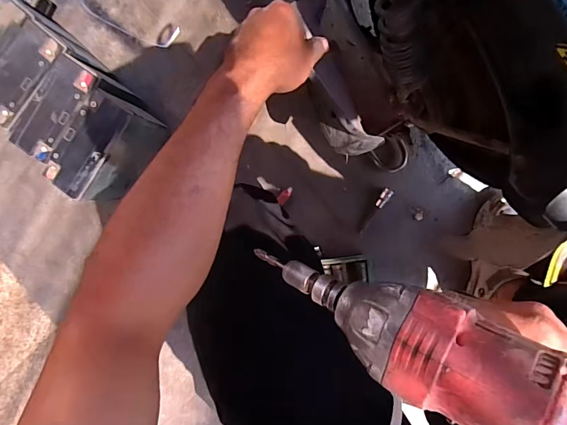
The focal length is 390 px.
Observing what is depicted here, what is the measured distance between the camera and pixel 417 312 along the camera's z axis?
209 mm

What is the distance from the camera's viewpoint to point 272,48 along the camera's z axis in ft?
1.16

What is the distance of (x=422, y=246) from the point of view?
29.32 inches

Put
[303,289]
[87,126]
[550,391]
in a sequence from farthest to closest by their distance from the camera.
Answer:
[87,126] → [303,289] → [550,391]

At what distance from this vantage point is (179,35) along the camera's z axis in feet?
2.54

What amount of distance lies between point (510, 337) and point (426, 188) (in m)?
0.58

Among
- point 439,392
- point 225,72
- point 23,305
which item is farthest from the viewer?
point 23,305

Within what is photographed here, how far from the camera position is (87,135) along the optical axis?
0.63 m

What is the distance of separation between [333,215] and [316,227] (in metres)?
0.04

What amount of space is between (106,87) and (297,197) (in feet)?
1.29

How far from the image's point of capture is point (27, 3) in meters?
0.75

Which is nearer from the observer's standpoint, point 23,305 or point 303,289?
point 303,289

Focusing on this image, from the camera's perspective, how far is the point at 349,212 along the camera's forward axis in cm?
75.4

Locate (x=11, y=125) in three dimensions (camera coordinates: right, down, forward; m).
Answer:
(-0.453, -0.146, 0.648)

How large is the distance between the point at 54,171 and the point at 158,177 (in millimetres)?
414

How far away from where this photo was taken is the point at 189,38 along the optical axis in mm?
770

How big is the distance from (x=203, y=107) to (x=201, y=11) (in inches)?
21.16

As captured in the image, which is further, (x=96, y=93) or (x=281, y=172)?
(x=281, y=172)

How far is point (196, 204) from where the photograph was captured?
12.94 inches

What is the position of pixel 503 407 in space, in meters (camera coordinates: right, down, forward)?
(0.101, 0.089, 0.176)

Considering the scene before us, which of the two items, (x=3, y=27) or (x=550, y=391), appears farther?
(x=3, y=27)

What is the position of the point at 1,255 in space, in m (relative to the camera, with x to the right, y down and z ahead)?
(-0.608, 0.092, 0.839)

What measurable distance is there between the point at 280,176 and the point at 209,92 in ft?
1.46
